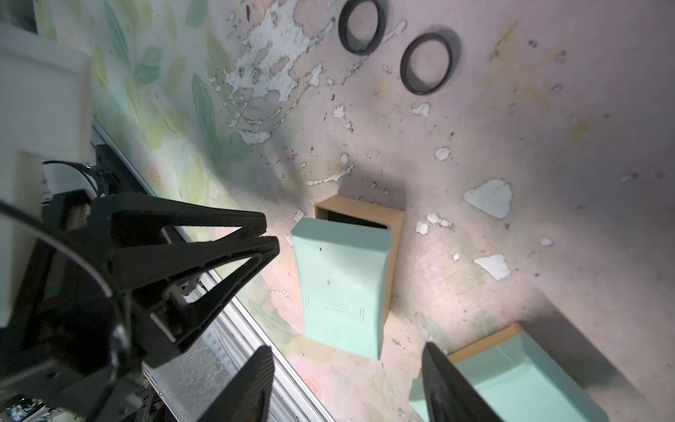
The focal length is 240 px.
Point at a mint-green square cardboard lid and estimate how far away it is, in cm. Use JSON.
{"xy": [341, 252], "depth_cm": 11.8}
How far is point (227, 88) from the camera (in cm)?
18.0
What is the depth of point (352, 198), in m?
0.158
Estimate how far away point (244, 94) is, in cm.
17.5
